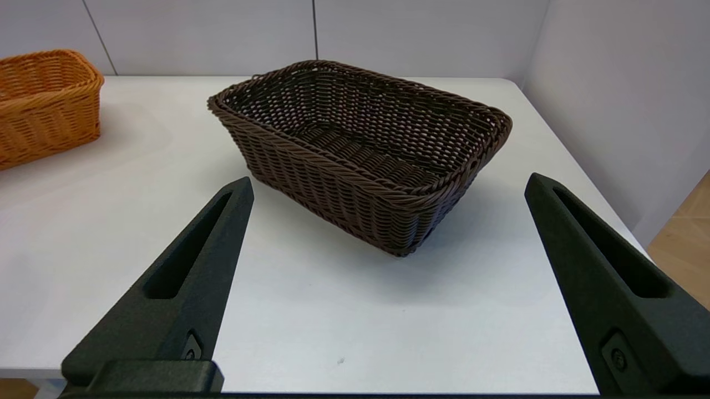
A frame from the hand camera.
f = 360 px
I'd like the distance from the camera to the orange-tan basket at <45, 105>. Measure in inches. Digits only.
17.6
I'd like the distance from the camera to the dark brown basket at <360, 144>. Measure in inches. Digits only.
19.2
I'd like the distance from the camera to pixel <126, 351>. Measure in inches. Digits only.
2.5
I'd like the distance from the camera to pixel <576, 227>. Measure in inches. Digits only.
3.7
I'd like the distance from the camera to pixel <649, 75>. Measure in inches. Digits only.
15.1
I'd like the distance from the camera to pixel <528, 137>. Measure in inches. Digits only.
20.7
